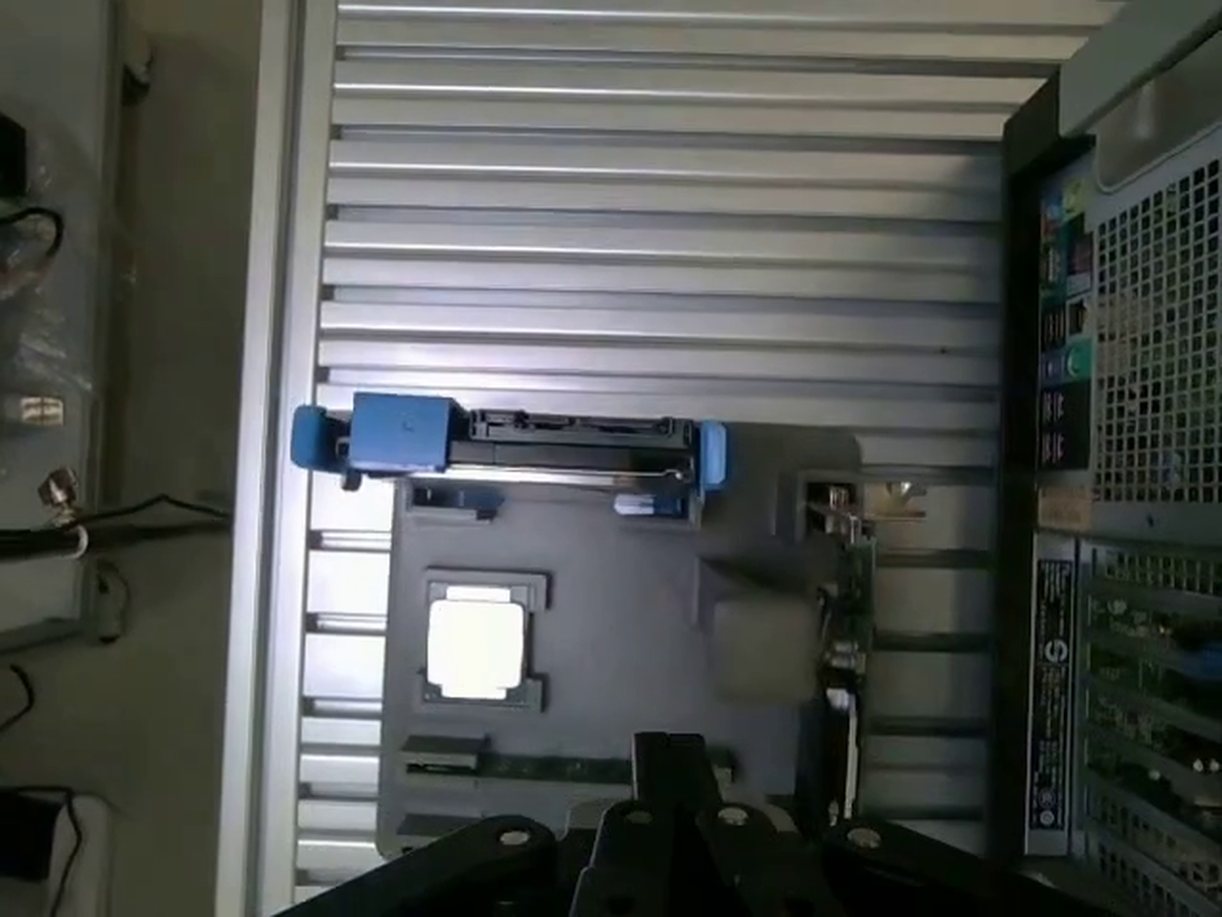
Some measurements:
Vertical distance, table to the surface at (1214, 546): 122 millimeters.
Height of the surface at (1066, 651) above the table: 20 millimeters.
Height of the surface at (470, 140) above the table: 0 millimeters.
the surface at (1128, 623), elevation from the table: 47 millimeters.
